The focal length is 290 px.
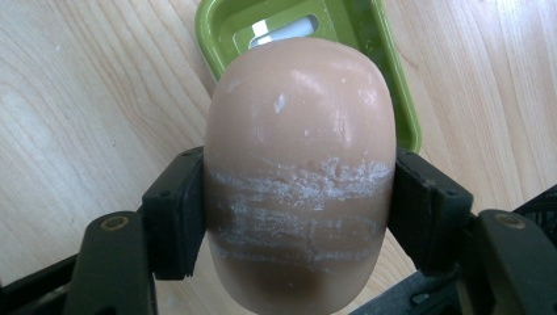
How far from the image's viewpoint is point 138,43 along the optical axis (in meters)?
0.159

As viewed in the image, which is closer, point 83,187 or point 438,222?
point 438,222

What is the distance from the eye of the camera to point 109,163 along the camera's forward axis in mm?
169

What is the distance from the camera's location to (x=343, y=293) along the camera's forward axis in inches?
3.37

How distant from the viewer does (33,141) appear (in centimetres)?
15.9

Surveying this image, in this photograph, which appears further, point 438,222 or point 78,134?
point 78,134

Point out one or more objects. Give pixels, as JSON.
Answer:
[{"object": "green dish", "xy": [386, 72]}]

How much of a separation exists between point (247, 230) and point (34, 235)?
16.5 centimetres

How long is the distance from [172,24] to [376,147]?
0.140 metres

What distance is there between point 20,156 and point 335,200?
18.1 centimetres

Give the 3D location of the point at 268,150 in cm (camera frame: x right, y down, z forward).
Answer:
(-0.2, -0.2, 7.3)

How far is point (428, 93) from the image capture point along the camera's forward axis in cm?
20.3

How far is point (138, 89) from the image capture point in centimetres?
16.4

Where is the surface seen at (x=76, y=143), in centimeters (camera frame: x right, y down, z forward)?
(-11.6, -0.8, 16.4)

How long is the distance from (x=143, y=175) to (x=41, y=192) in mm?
57

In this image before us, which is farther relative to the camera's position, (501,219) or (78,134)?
(78,134)

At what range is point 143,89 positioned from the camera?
0.164m

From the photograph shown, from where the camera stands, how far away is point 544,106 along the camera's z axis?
22.4cm
